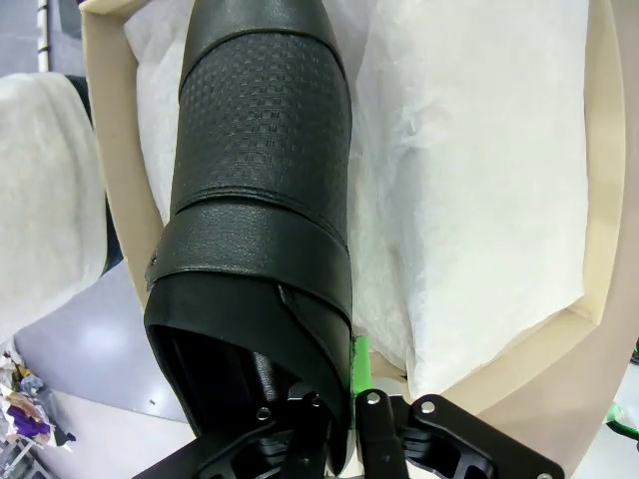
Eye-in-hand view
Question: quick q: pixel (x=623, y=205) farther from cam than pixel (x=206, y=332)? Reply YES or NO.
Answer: YES

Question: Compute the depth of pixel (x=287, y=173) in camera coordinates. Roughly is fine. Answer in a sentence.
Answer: The z-distance from the camera to pixel (x=287, y=173) is 11 centimetres.

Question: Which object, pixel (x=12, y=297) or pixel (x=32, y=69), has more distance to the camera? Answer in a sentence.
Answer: Of the two, pixel (x=12, y=297) and pixel (x=32, y=69), the farther is pixel (x=32, y=69).

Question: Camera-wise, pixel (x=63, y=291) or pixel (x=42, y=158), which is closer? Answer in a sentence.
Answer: Checking pixel (x=63, y=291) against pixel (x=42, y=158), the one with less depth is pixel (x=42, y=158).

